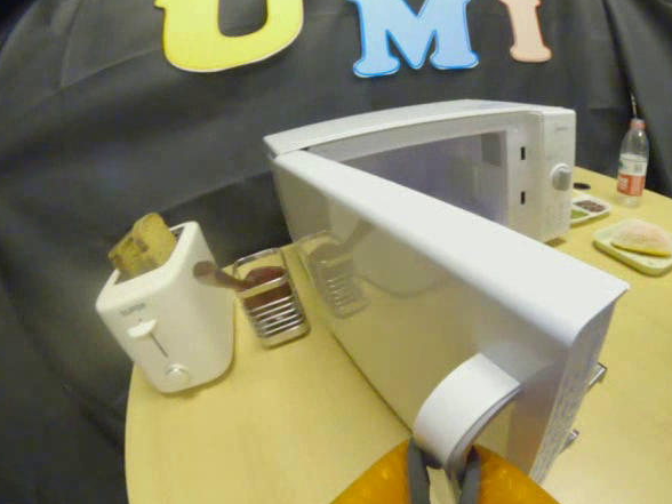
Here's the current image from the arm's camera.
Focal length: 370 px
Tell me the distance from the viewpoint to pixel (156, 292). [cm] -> 39 cm
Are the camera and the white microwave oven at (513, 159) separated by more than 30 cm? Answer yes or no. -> yes
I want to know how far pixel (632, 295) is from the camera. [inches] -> 16 in
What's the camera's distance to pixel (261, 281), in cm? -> 48 cm
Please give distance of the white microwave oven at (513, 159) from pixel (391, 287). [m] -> 0.43 m
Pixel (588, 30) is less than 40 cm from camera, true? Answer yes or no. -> no
